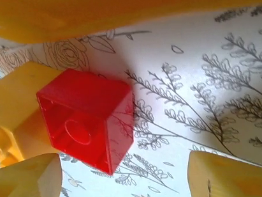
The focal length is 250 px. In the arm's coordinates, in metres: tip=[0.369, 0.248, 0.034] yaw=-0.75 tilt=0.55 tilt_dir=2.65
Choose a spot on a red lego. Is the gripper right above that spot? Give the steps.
Red lego: at (85, 120)
Going straight down, the gripper lands at: (149, 126)
Error right in the image ≈ -0.016 m
Error up in the image ≈ 0.015 m
Image right, in the arm's axes = (cos(yaw), sin(yaw)) = (cos(-0.75), sin(-0.75)) = (0.732, -0.682)
Image up, in the arm's axes = (-sin(yaw), cos(yaw)) = (0.682, 0.732)
Move = error right * image right + error up * image up = -0.016 * (0.732, -0.682) + 0.015 * (0.682, 0.732) = (-0.001, 0.022) m
Goal = tip + move = (0.369, 0.248) + (-0.001, 0.022) = (0.368, 0.270) m
Distance to move = sqrt((-0.001)^2 + 0.022^2) = 0.022 m
Lined up (within 0.02 m)? 0.022 >= 0.02, so no
